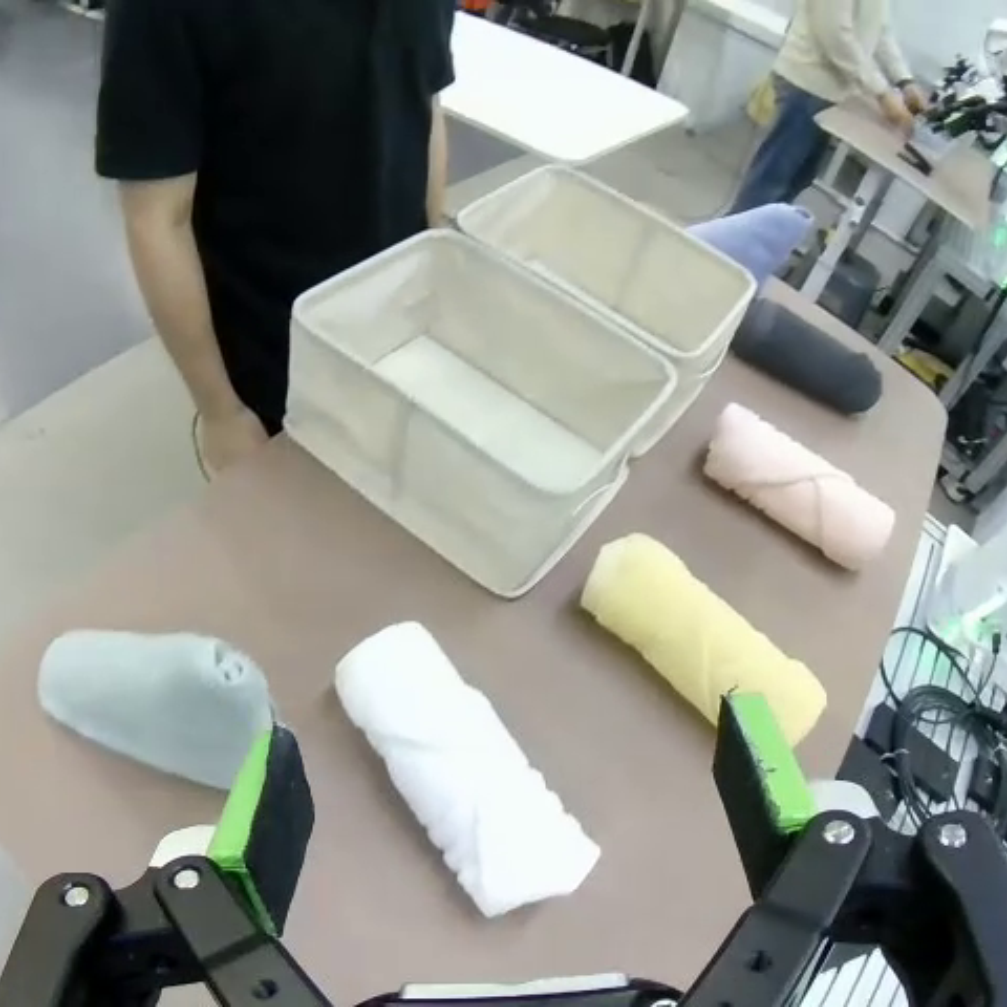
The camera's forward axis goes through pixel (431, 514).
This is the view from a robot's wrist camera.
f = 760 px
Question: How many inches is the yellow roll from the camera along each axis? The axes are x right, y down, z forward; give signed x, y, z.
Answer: (6.6, 2.6, 22.8)

